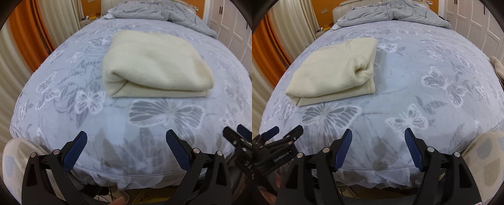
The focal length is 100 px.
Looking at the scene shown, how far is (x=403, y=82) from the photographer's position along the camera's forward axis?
0.687ft

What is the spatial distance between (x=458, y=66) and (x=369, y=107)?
33.4cm

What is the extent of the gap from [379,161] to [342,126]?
0.087 meters

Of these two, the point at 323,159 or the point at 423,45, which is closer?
the point at 323,159

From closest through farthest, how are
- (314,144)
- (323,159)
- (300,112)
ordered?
(323,159)
(314,144)
(300,112)

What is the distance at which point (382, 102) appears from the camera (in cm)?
18.3

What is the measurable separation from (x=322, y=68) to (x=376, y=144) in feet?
0.629

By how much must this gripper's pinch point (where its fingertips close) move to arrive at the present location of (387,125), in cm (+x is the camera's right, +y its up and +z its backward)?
(1.3, 0.5, -3.0)

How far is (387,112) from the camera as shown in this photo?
0.561 feet

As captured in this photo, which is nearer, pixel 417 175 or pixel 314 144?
pixel 417 175

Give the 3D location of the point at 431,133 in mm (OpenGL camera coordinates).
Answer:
(90, -46, -143)

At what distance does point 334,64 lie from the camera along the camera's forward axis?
0.183 m

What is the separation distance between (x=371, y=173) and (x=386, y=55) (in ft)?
1.006

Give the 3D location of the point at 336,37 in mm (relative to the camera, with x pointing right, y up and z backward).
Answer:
(-299, 501, -529)

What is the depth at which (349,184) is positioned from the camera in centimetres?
12.0

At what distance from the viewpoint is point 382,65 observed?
251 mm

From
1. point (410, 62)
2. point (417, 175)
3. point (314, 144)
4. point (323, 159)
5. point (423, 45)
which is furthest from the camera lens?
point (423, 45)

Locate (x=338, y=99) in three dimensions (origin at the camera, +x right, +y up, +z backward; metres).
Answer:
(-0.083, 0.016, -0.195)

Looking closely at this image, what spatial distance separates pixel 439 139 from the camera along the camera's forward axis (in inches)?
5.34

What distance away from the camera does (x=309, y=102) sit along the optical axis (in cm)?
19.9

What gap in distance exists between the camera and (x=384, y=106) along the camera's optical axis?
17.8 cm

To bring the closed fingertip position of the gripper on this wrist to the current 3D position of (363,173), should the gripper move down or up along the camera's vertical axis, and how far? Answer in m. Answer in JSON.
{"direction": "down", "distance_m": 0.067}

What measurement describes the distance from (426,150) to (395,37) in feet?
1.571

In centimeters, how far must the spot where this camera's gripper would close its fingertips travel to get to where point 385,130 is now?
2.9

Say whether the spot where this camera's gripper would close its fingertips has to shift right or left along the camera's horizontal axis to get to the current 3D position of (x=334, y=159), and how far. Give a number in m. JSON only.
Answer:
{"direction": "left", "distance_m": 0.036}

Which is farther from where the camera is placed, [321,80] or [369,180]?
[321,80]
